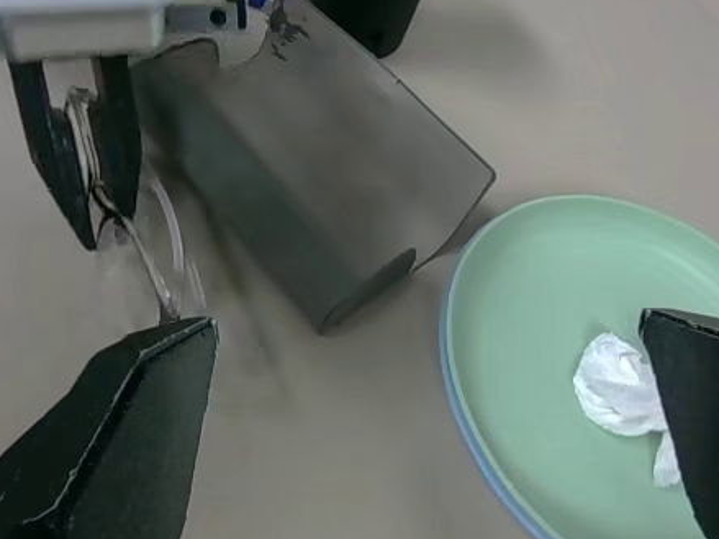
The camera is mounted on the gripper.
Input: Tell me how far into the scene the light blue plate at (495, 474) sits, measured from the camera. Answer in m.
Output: roughly 0.211 m
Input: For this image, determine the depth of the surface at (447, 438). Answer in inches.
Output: roughly 9.0 in
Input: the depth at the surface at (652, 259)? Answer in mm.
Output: roughly 292 mm
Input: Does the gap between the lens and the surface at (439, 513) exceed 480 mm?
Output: no
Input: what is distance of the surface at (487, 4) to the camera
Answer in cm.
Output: roughly 38.7 cm
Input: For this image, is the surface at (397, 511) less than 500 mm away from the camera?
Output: yes
